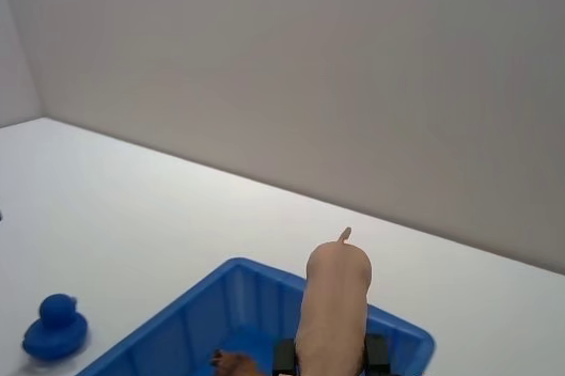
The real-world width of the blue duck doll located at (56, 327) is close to 4.3cm.
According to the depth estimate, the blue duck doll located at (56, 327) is 34.2cm from the camera.
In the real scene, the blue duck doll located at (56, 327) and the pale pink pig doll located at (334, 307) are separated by 28.5cm, point to point.
